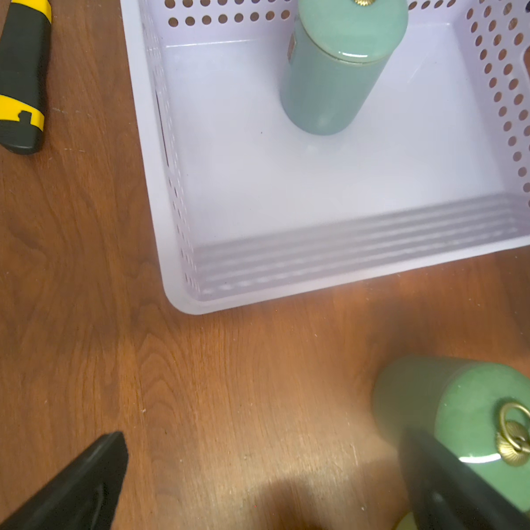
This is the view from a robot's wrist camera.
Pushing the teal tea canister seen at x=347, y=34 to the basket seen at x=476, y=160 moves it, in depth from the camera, farther
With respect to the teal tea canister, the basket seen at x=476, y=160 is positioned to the right in the frame.
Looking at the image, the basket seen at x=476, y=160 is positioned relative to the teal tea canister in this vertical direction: down.
